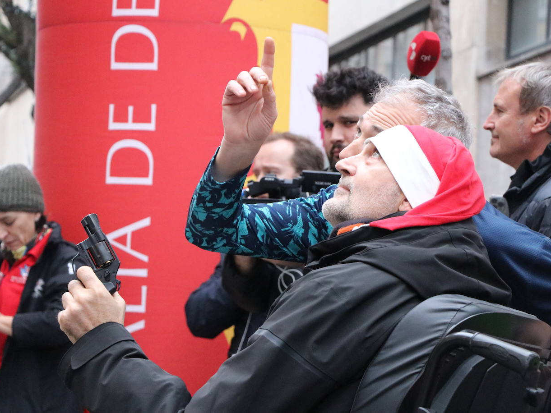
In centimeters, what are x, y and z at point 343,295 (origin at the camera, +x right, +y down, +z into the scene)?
(15, 20, 166)

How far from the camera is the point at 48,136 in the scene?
448cm

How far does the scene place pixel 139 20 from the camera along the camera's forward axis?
430 centimetres

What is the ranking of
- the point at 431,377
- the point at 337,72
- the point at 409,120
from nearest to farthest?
the point at 431,377, the point at 409,120, the point at 337,72

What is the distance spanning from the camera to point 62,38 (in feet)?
14.6

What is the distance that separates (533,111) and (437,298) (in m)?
1.97

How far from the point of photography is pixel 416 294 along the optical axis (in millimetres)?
1710

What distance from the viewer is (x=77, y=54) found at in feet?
14.4

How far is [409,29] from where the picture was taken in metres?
11.2

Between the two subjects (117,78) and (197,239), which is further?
(117,78)

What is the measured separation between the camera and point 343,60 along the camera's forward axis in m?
13.5

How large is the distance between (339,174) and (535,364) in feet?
5.60

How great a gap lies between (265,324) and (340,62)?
12.4m

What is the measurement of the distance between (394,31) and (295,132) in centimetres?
764

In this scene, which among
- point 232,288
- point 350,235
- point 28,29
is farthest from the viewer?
point 28,29

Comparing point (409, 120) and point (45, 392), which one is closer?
point (409, 120)

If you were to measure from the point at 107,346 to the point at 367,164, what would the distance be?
0.89m

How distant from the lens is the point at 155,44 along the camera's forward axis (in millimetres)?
4279

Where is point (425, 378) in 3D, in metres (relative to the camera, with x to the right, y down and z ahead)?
(0.31, 0.35, 1.54)

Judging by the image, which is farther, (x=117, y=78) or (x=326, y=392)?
(x=117, y=78)

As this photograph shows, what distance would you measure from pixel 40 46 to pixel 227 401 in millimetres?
3578

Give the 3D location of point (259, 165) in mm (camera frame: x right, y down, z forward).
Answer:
(-81, -205, 3718)

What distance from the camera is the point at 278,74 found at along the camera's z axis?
4.51 m
